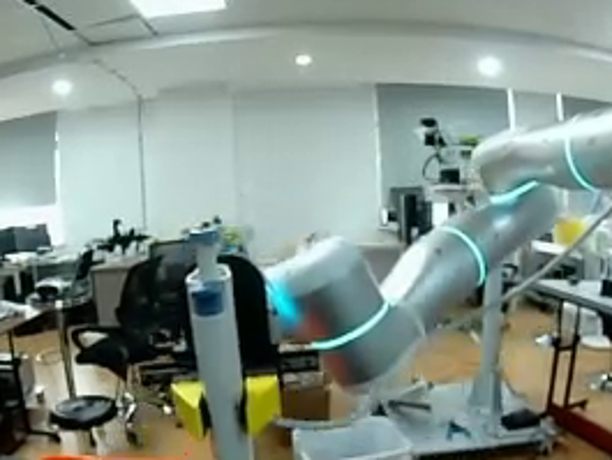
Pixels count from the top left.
How much greater is the camera distance to point (513, 102) than to the pipette seen at (220, 375)? Answer: 5.24 m
How much greater is the camera distance to point (275, 209) than to point (153, 269)? Answer: 2.67 m
How much greater is the camera distance to point (453, 86) than to point (409, 5)? Answer: 2.10 m
How much greater is the camera distance to point (506, 79) than to point (426, 137)? Answer: 2.68 m
What distance separates point (409, 5) from the pipette seen at (220, 375)? Answer: 3.64 m
Kindly provide the distance between point (506, 79) and point (426, 137). Answer: 3.39 m
